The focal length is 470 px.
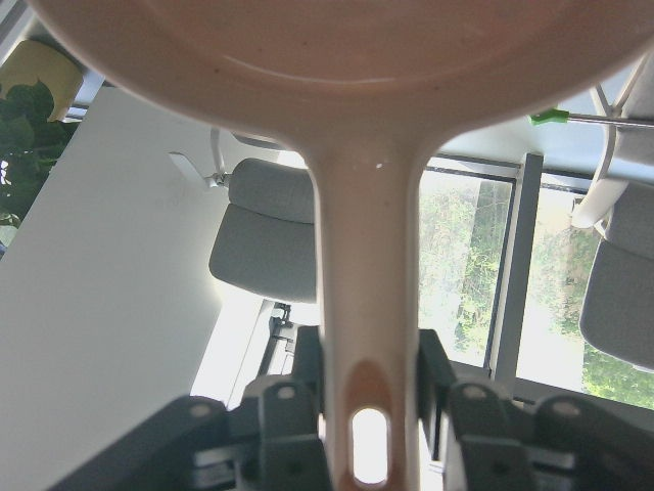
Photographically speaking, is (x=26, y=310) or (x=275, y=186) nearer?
(x=275, y=186)

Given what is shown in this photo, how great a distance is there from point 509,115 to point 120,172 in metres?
2.25

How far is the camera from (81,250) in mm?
2016

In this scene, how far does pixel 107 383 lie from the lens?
5.941 feet

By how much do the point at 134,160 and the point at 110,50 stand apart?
86.44 inches

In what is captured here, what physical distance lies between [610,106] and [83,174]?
6.788ft

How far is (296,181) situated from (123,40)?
1360mm

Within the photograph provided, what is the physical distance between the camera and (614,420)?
3.75 inches

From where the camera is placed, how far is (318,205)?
13.7 centimetres

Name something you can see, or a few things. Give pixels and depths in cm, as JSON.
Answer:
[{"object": "cream dustpan", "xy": [359, 60], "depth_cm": 15.7}]

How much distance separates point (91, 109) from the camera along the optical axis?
226.5 centimetres

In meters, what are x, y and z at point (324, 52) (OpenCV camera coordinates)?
(-0.002, -0.064, 0.157)

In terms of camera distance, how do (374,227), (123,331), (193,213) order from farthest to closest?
(193,213) → (123,331) → (374,227)

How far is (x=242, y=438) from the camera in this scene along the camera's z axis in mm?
101

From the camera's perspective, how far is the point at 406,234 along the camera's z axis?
5.22 inches

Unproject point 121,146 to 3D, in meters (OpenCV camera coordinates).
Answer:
(-0.967, -0.448, 2.174)

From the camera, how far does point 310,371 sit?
0.12 m

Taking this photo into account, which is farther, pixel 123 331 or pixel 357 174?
pixel 123 331
